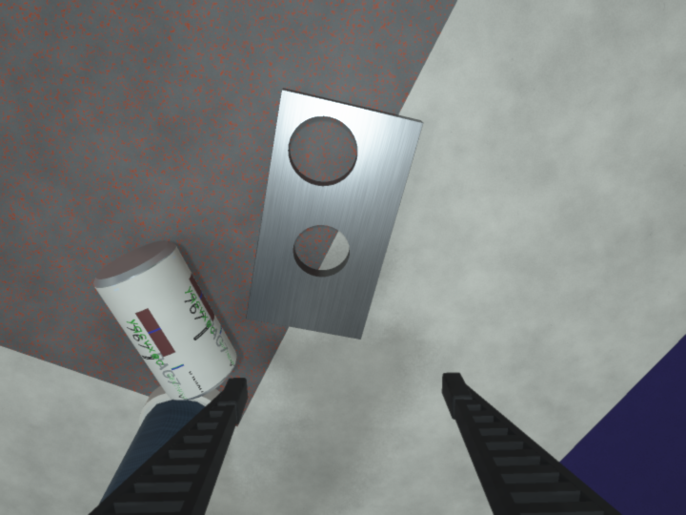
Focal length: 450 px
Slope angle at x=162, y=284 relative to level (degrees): 47 deg
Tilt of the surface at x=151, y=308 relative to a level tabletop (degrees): 21 deg
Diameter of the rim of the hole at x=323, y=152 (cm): 5cm
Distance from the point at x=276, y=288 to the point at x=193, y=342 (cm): 8cm
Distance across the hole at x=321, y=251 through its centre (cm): 5cm
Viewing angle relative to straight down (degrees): 25 deg
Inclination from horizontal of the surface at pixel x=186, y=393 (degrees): 3 deg
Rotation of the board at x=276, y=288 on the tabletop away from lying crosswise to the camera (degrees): 77 deg
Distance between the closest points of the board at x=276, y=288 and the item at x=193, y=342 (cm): 2cm
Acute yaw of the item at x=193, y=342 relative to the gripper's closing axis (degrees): 71 deg
